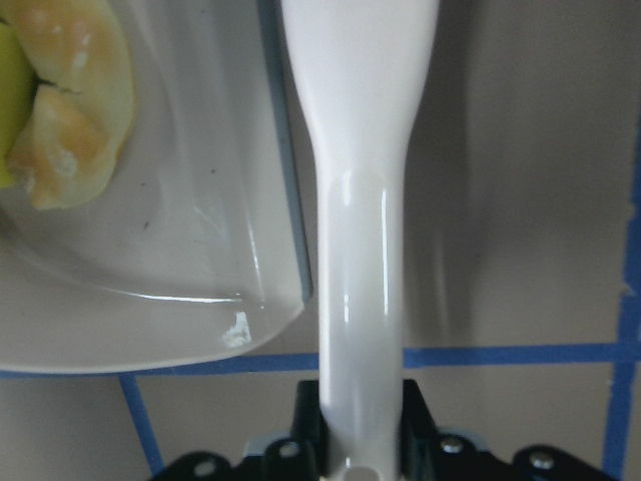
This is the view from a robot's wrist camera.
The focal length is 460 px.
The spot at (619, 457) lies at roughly 8.8 in from the camera.
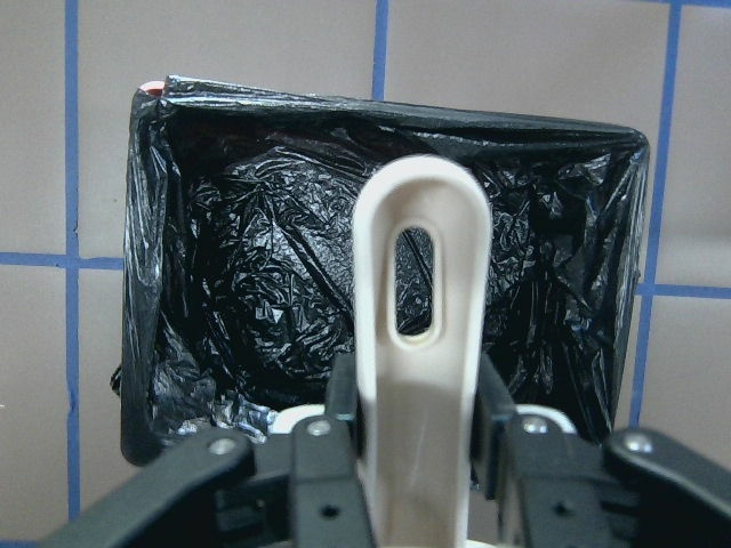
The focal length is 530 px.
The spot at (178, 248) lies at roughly 14.0 in from the camera.
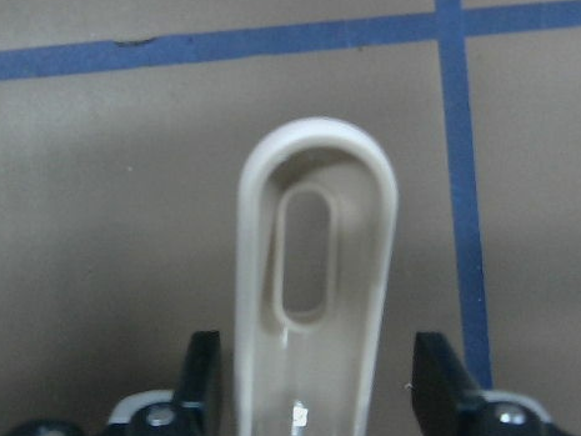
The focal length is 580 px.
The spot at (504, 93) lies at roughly 8.3 in from the camera.
